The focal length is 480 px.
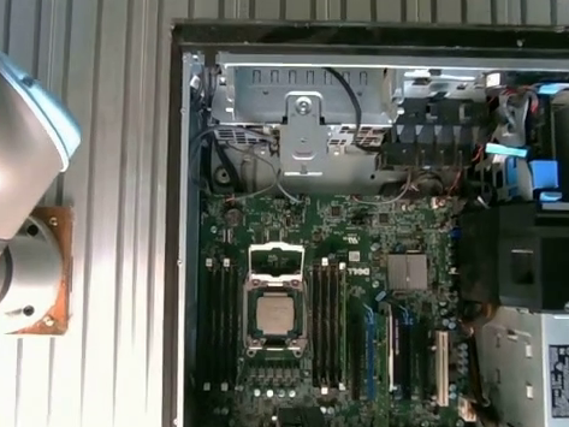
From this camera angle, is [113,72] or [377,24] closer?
[377,24]

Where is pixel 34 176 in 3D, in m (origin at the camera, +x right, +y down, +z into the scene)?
(-0.215, -0.032, 0.403)

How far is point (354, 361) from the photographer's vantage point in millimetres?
561

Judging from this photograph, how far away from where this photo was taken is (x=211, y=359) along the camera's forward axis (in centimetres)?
55.7

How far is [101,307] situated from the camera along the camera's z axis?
58.0cm

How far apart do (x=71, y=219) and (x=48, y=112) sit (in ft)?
0.785

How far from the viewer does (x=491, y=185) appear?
52.0 cm

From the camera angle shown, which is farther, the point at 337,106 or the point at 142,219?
the point at 142,219

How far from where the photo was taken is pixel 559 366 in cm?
42.7

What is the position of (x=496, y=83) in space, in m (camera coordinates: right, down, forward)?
(0.211, -0.129, 0.480)

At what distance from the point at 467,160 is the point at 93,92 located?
46.4cm

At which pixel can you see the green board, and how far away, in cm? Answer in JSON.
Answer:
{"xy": [359, 225], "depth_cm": 58.3}

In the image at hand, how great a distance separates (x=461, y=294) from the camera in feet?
1.815

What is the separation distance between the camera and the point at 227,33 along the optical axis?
44.4 centimetres

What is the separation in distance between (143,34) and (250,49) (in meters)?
0.247

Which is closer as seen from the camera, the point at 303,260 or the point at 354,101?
the point at 354,101

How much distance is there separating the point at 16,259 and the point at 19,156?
0.549 ft

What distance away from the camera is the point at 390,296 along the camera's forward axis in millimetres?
573
